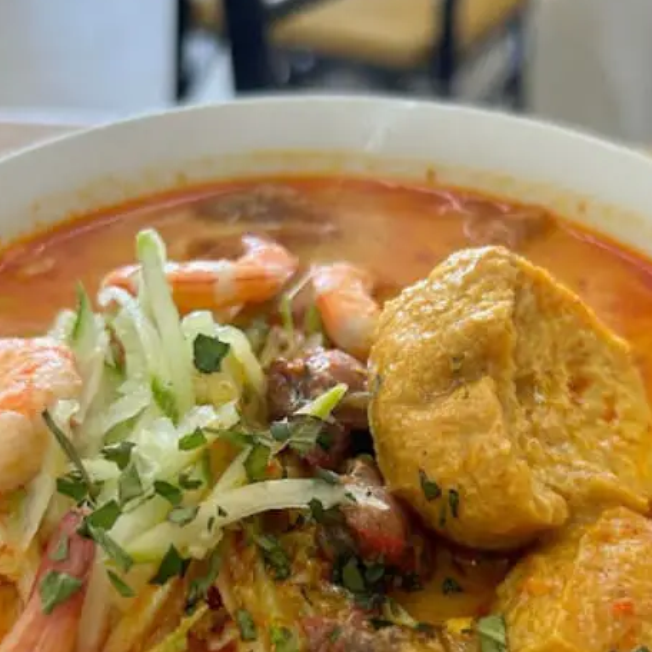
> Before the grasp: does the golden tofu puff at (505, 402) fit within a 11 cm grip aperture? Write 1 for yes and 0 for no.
1
